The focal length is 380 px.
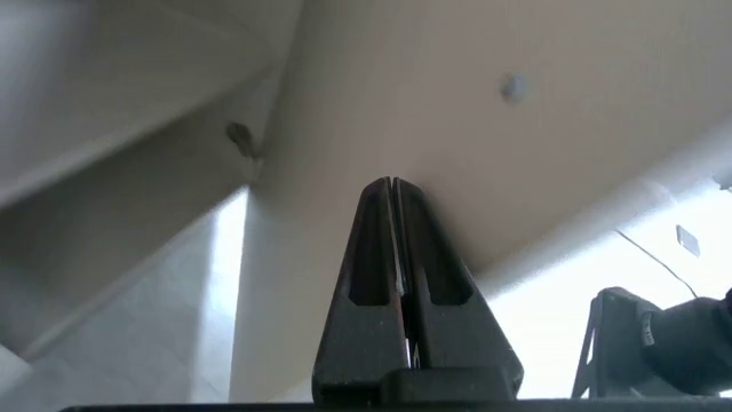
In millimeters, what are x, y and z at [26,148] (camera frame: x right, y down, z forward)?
(-283, -53, 308)

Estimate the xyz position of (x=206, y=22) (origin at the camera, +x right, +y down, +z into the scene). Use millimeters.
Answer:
(-204, -243, 477)

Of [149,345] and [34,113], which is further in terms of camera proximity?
[149,345]

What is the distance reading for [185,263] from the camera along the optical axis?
2.301 feet

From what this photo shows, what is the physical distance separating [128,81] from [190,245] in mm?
406

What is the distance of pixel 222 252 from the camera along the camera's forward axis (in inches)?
29.33

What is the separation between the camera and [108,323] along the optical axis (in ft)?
1.95

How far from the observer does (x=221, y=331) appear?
0.68 metres

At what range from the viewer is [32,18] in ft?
1.19

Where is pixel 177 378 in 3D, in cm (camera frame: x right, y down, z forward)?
(-30.9, 27.5, 61.1)

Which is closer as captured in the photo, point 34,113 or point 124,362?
point 34,113

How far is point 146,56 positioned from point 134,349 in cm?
45.6

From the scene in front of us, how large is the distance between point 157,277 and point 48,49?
42.0 centimetres

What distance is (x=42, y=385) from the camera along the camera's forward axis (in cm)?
52.3

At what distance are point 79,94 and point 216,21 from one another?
0.679ft

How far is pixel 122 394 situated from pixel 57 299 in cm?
18.3

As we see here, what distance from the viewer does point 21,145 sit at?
307 mm

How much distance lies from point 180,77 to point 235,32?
117 mm

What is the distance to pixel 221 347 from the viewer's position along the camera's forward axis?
2.185ft

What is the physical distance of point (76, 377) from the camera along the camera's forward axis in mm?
544
